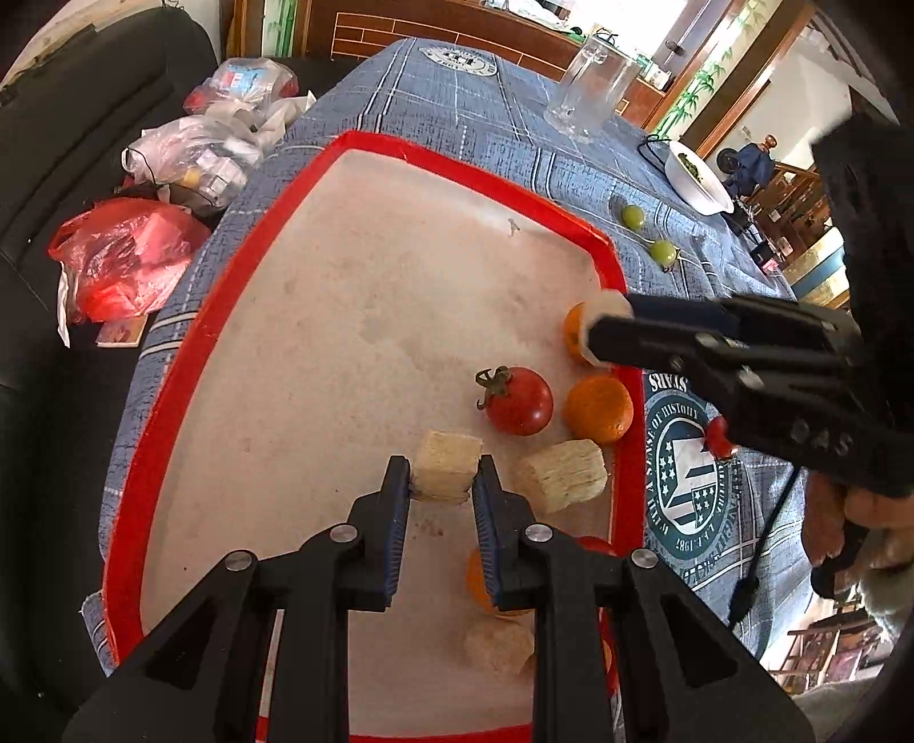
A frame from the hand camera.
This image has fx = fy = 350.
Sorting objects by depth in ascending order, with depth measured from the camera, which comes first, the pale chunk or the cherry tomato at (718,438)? the pale chunk
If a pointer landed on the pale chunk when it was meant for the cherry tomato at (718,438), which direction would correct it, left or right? right
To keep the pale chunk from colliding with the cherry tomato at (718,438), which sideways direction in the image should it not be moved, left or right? right
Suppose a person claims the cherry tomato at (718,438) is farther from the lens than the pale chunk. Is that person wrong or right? right
